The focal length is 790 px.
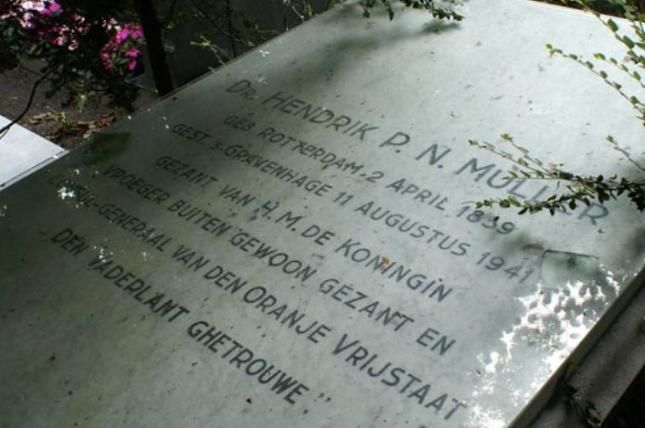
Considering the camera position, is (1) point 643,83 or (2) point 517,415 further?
(1) point 643,83

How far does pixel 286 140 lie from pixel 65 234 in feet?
2.40

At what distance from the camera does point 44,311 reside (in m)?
2.08

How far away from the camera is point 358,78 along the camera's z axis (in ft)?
9.01

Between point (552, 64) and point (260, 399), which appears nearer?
point (260, 399)

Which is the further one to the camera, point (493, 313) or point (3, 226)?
point (3, 226)

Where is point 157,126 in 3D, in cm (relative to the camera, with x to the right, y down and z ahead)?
(-56, -30, 270)

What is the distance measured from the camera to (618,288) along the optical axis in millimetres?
1861

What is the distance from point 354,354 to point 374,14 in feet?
5.77

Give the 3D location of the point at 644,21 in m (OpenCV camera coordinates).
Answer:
(1.00, -0.60, 2.44)

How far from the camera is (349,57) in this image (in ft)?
9.42

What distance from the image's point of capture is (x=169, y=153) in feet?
8.44

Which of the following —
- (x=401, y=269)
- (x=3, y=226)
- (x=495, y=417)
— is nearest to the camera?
(x=495, y=417)

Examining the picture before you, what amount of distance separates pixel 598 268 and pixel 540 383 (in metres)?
0.37

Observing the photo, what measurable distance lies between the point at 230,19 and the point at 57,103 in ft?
4.15

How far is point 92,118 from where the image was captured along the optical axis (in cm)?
465

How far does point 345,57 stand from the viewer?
9.42ft

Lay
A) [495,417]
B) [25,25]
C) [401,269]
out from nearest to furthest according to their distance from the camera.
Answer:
[495,417] < [401,269] < [25,25]

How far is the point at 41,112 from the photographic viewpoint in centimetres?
473

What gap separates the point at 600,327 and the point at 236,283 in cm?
89

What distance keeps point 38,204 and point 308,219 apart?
2.89 ft

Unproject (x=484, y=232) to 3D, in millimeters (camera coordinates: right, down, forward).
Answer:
(417, 47, 2047)

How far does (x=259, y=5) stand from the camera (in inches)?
183
